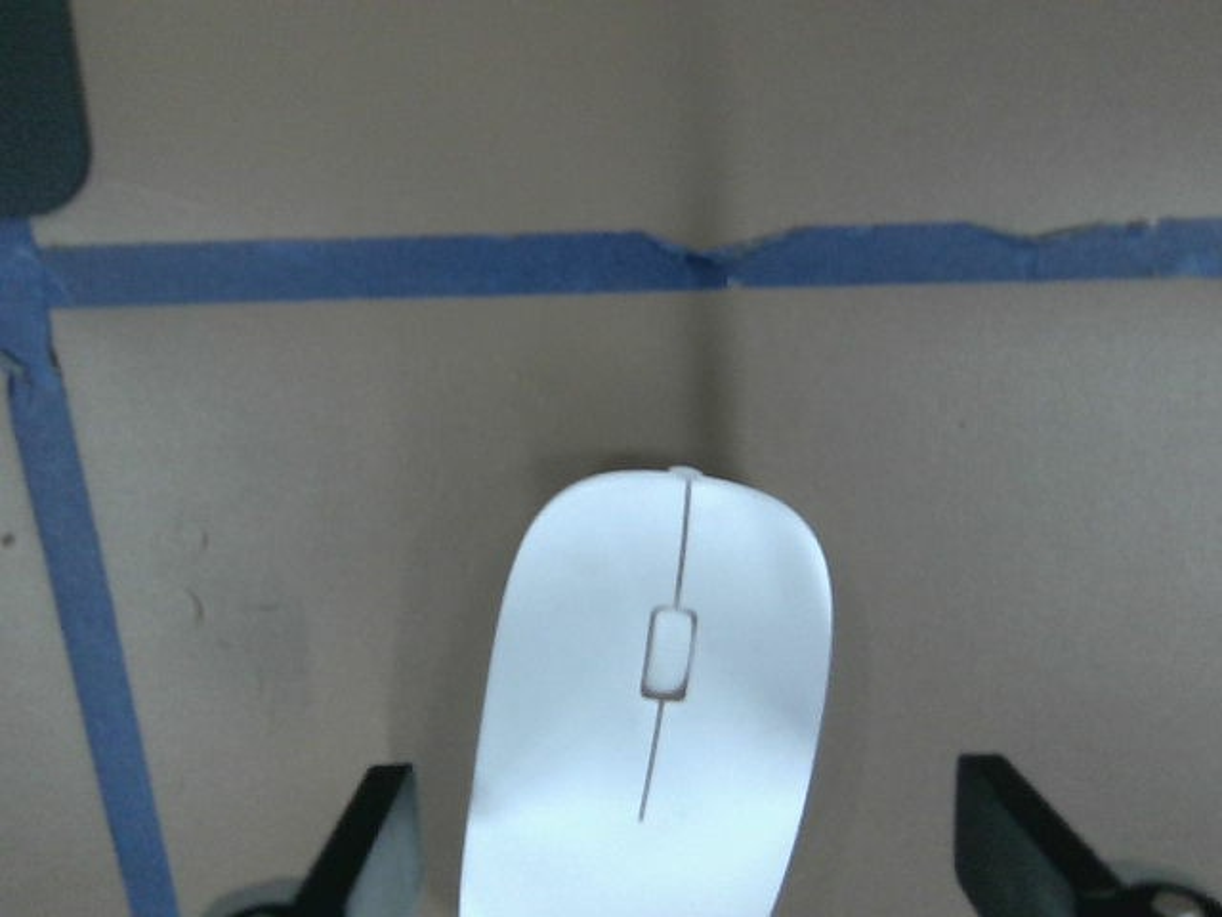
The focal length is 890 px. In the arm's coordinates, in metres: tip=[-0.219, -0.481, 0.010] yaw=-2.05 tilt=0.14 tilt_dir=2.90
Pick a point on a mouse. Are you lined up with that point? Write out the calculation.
Mouse: at (655, 696)
Spot straight below the gripper: (680, 780)
Offset right in the image ≈ -0.005 m
Offset up in the image ≈ 0.020 m
Image right, in the arm's axes = (cos(yaw), sin(yaw)) = (cos(-2.05), sin(-2.05)) = (-0.461, -0.887)
Image up, in the arm's axes = (-sin(yaw), cos(yaw)) = (0.887, -0.461)
Move = offset right · image right + offset up · image up = -0.005 · (-0.461, -0.887) + 0.020 · (0.887, -0.461) = (0.020, -0.005) m
New position = tip + move = (-0.219, -0.481) + (0.020, -0.005) = (-0.199, -0.486) m
Distance to move = √(0.020² + (-0.005)²) = 0.021 m
Lined up (within 0.02 m)? 0.021 ≥ 0.02, so no
